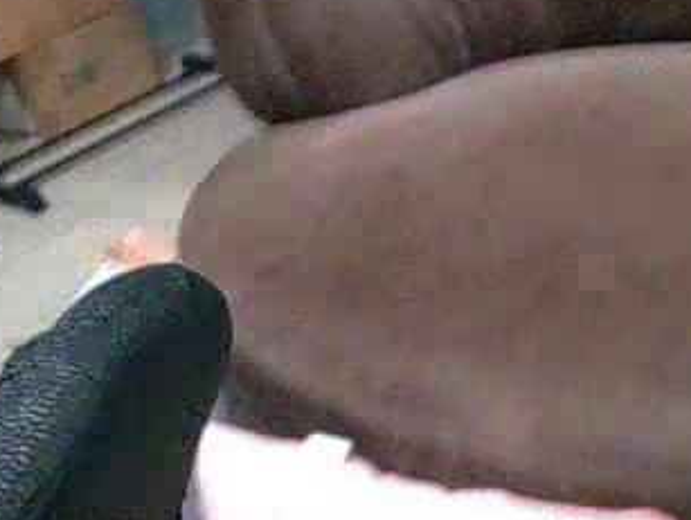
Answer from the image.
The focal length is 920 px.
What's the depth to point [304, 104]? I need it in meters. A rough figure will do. Estimated at 0.81 meters.
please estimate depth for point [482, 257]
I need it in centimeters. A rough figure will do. Looks like 52 centimeters.
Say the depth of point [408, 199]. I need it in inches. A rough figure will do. Maybe 23 inches.
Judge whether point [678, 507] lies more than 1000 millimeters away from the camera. no
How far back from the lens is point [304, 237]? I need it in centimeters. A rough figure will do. Close to 60 centimeters.
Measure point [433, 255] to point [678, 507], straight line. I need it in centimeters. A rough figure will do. About 20 centimeters apart.
